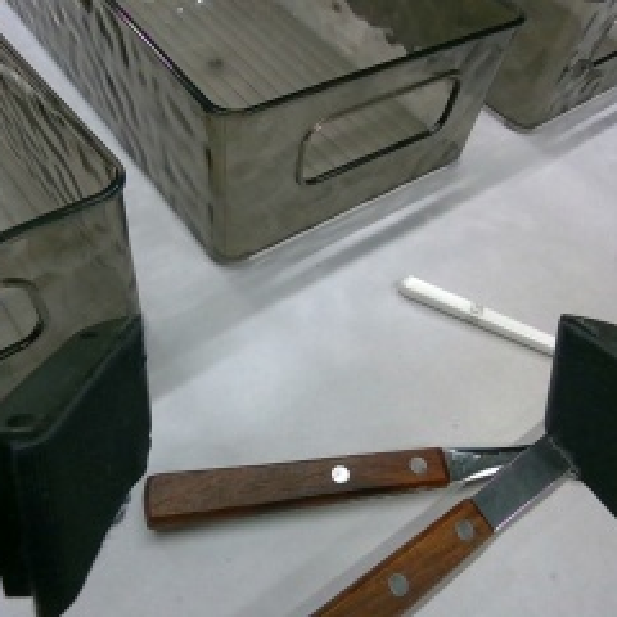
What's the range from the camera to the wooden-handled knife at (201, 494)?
17.1 cm.
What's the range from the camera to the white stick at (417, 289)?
23.7 cm.
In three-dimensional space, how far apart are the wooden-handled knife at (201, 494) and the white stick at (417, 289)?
12.2 cm.
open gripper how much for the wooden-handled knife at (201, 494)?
1.4 cm.
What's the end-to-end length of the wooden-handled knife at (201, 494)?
12.2 cm.
